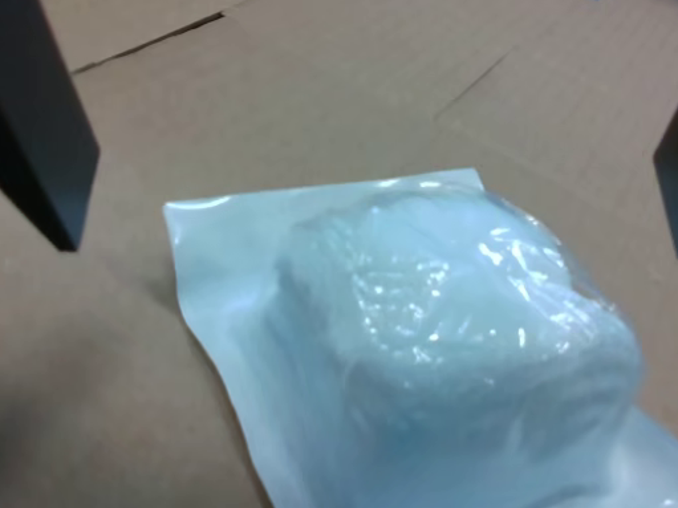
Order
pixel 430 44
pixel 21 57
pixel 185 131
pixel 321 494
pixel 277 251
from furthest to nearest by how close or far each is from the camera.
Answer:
pixel 430 44 > pixel 185 131 > pixel 277 251 > pixel 321 494 > pixel 21 57

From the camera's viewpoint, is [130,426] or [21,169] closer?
[21,169]

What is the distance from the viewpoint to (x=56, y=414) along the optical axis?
12.7 cm

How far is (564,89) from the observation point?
0.908 ft

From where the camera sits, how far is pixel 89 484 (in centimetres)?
11.9

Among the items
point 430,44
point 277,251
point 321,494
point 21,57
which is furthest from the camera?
point 430,44

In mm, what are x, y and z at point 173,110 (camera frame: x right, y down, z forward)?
(-40, -35, 199)

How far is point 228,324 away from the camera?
0.146 meters

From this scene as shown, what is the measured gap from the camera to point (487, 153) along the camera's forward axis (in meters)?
0.228

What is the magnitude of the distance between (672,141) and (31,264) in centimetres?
10.8

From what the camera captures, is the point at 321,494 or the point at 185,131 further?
the point at 185,131

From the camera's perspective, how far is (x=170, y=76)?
21.1cm

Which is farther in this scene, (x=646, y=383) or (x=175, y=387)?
(x=646, y=383)

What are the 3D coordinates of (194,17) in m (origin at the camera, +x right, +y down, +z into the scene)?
(-0.042, -0.069, 0.239)

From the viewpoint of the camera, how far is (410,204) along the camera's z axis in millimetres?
139

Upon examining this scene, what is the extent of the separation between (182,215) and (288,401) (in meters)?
0.042

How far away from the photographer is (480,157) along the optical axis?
22.5 centimetres

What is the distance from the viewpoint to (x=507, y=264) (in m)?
0.129

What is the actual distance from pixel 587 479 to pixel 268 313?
59 millimetres

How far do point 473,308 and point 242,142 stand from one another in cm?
9.5

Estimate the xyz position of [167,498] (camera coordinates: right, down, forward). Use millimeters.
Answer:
(-25, 36, 121)
